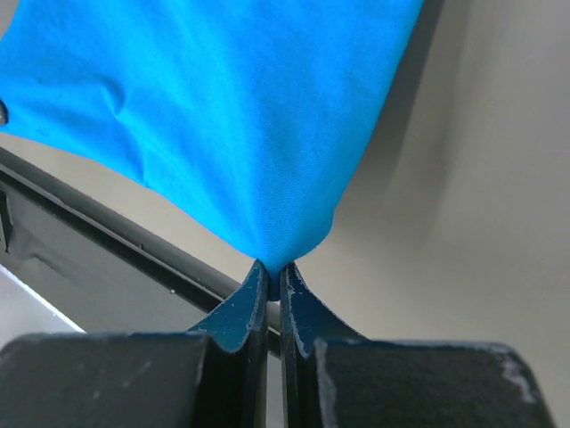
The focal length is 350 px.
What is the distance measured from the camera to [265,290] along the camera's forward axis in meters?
0.108

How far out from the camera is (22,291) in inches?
16.22

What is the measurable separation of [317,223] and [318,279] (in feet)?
0.243

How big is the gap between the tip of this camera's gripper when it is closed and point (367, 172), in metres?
0.062

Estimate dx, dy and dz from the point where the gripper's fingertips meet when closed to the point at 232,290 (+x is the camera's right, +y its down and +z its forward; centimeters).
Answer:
(-3.2, 3.1, 9.3)

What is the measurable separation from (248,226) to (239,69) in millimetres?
61

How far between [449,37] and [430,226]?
7.8 centimetres

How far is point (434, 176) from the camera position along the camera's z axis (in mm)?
152

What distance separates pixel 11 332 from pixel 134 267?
13.30 inches

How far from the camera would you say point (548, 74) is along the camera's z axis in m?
0.123

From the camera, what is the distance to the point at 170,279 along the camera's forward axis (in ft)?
0.893

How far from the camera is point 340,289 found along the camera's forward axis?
19.6cm

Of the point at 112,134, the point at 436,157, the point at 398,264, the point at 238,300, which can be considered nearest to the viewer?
the point at 238,300

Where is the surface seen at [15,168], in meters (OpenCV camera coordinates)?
(-0.265, -0.047, 0.339)

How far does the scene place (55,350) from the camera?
0.106ft

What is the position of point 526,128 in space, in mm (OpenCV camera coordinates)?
(92, -33, 131)

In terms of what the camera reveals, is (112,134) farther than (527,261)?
Yes

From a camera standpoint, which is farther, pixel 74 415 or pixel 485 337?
pixel 485 337

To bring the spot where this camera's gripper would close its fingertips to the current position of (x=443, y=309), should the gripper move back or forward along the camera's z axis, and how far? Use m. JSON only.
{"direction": "forward", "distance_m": 0.021}

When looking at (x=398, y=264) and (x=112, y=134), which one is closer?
(x=398, y=264)

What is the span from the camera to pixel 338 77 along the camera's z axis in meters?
0.125

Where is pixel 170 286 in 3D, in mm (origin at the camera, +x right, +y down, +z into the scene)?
(-89, 54, 271)

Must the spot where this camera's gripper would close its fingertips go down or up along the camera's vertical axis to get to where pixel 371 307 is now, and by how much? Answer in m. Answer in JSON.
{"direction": "down", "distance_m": 0.029}

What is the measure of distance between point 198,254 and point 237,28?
0.502 feet

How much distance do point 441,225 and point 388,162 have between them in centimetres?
3.7

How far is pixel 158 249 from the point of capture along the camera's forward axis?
0.879 feet

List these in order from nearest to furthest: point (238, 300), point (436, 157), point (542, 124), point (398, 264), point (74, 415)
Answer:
point (74, 415)
point (238, 300)
point (542, 124)
point (436, 157)
point (398, 264)
